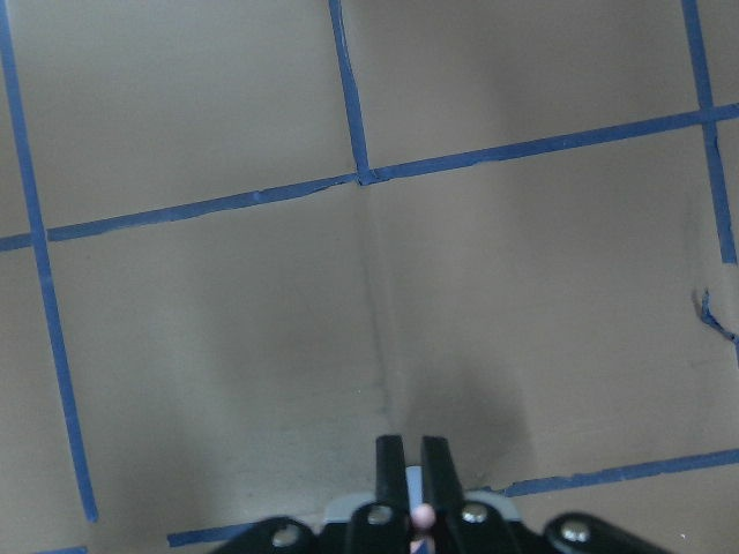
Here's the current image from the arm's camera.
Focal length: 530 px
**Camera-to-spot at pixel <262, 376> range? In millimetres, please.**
around 386 millimeters

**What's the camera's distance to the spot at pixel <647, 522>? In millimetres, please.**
around 375 millimeters

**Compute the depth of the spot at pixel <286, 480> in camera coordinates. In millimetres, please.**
around 388 millimeters

